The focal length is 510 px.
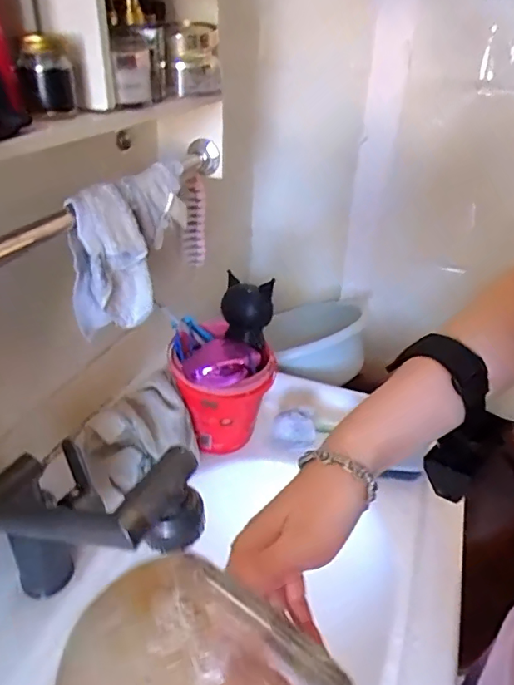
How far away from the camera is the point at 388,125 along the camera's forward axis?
82.6 cm

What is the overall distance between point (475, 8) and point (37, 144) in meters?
0.757

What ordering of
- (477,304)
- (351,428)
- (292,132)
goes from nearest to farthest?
(351,428) < (477,304) < (292,132)

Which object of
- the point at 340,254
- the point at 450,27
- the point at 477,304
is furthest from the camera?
the point at 340,254

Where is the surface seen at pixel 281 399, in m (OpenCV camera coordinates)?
(0.037, 0.087, 0.769)

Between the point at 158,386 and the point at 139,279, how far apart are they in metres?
0.190

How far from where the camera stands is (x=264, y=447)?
70.1cm

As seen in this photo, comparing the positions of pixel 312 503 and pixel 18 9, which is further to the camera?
pixel 18 9

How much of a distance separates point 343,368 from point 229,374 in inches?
12.34

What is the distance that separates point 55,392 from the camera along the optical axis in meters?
0.592

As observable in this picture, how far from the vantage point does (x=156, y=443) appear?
0.633 meters

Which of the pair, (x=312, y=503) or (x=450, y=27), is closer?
(x=312, y=503)

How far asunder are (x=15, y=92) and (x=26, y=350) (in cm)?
26.6

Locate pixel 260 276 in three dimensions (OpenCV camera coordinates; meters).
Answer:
(0.008, -0.149, 1.137)

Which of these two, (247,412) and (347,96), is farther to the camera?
(347,96)

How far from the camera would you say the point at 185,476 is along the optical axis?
359mm

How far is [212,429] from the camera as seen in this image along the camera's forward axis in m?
0.663

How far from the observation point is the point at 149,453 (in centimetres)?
62.8

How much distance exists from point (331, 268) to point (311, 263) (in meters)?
0.077

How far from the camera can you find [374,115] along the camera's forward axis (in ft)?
2.652

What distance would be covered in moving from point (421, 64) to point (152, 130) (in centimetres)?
48.7

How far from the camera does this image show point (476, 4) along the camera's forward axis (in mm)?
774

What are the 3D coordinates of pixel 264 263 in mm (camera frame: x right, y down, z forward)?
(18, -178, 1133)
